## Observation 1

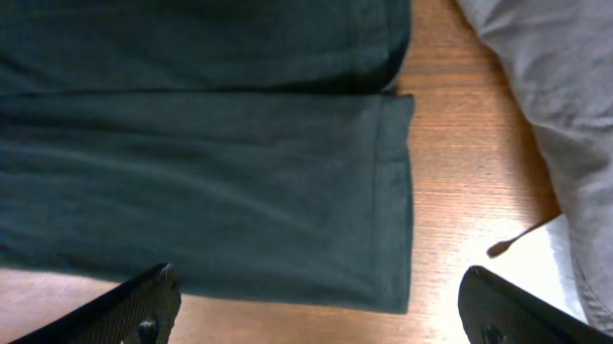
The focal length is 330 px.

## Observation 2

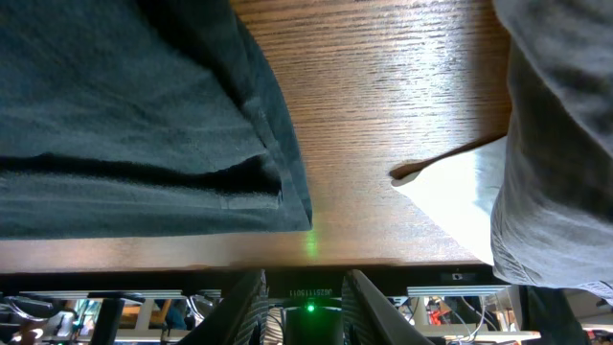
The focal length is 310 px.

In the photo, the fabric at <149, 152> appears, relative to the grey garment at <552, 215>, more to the left.
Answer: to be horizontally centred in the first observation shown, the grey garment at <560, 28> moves left.
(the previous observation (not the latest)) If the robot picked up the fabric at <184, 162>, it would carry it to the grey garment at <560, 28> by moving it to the right in the frame.
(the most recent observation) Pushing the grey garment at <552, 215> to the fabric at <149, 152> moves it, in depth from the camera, farther
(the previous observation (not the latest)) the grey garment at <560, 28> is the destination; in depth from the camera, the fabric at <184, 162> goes closer
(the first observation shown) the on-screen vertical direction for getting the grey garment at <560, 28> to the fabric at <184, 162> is down
